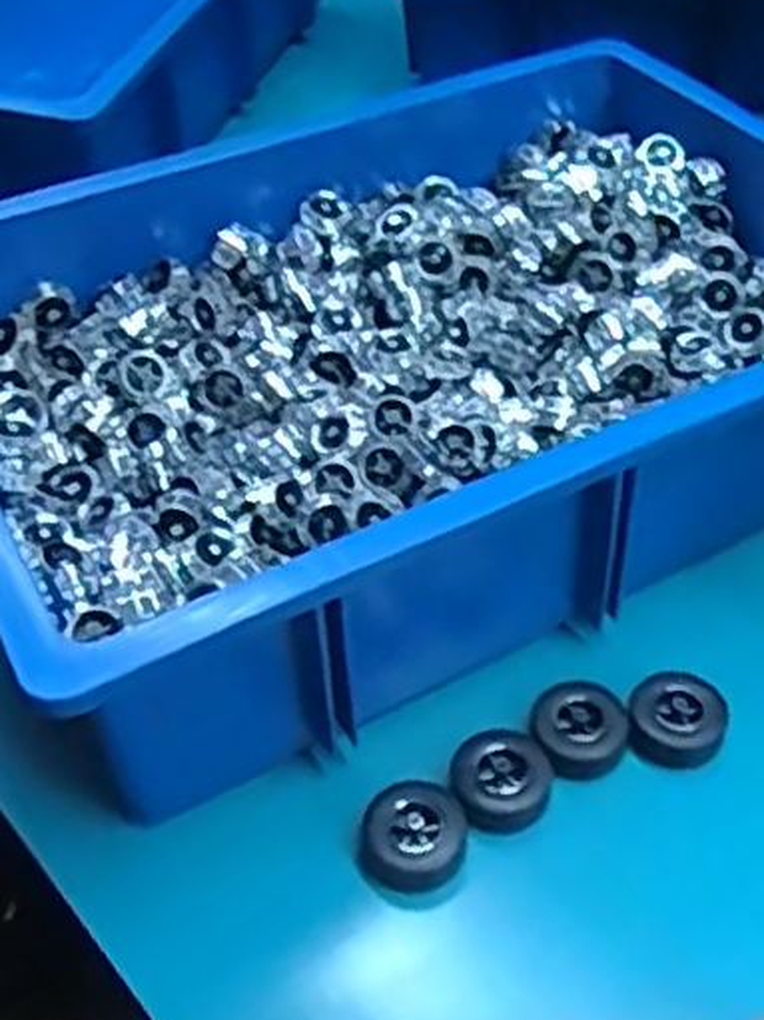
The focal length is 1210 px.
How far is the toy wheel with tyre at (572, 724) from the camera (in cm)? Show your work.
Edges: (528, 729), (629, 729)
True size ≈ 3.9 cm
Size in pixels = 629 − 528 = 101 px
Distance = focal length × true size ÷ size in pixels = 1210 × 3.9 ÷ 101 = 46.7 cm
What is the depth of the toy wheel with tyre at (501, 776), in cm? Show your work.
Edges: (448, 778), (554, 778)
True size ≈ 4.0 cm
Size in pixels = 554 − 448 = 106 px
Distance = focal length × true size ÷ size in pixels = 1210 × 4.0 ÷ 106 = 45.7 cm
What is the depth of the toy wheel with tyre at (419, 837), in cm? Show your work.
Edges: (410, 779), (410, 896)
True size ≈ 4.2 cm
Size in pixels = 896 − 779 = 117 px
Distance = focal length × true size ÷ size in pixels = 1210 × 4.2 ÷ 117 = 43.4 cm
